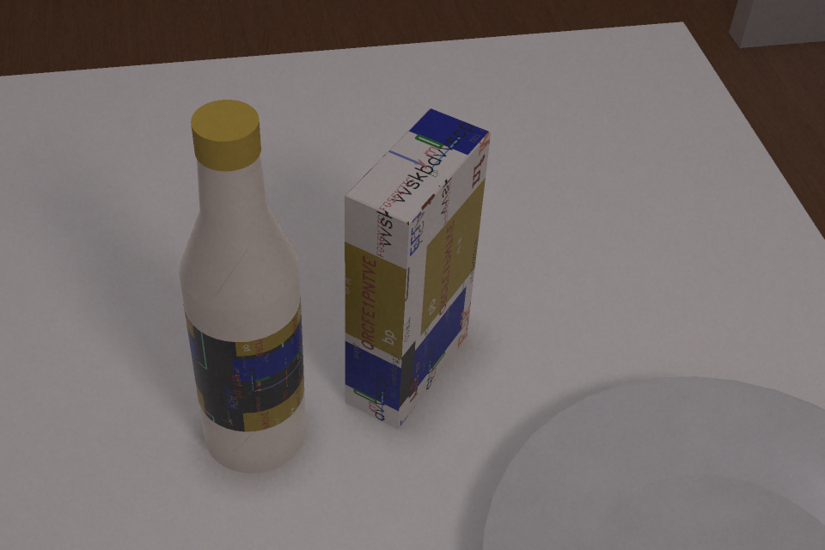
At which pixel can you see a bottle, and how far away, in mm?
(241, 300), 542 mm

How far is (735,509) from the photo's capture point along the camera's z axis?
25.00 inches

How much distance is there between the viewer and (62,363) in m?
0.69

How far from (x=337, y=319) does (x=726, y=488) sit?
261mm

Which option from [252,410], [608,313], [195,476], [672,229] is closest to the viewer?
[252,410]

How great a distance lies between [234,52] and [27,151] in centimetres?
176.4

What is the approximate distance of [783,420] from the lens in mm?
662

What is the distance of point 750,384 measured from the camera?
67.3 centimetres

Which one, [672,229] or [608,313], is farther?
[672,229]

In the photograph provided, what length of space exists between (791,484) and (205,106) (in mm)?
394

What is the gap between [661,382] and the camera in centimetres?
67.1

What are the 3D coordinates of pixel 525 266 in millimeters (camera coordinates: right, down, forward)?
(77, -6, 769)

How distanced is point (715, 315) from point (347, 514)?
0.28 metres

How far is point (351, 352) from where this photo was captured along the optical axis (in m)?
0.64

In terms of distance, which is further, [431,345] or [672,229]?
[672,229]

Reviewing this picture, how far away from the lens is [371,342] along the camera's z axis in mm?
626

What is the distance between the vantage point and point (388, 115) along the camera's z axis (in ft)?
2.88

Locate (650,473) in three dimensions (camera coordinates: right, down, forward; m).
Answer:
(0.137, 0.115, 0.647)
